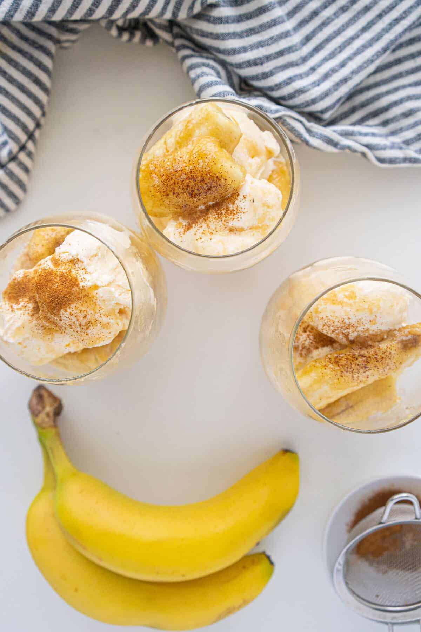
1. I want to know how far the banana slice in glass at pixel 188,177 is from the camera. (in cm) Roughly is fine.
~37 cm
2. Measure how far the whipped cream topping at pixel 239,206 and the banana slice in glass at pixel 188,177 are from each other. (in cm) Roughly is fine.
~3 cm
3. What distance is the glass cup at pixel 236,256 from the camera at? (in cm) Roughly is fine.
~38 cm
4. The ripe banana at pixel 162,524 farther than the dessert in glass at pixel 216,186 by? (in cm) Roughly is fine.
~8 cm
